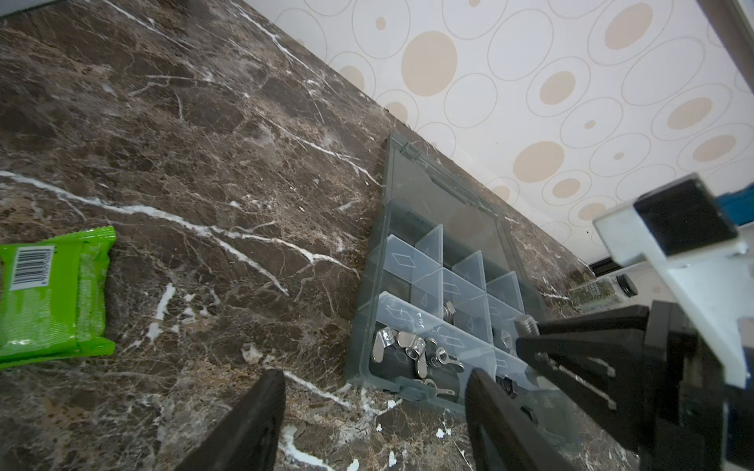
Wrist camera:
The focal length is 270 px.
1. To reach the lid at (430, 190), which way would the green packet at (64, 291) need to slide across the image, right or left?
Right.
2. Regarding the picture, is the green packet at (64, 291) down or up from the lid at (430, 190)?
Down.
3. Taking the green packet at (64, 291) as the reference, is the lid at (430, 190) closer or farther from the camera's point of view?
Farther.
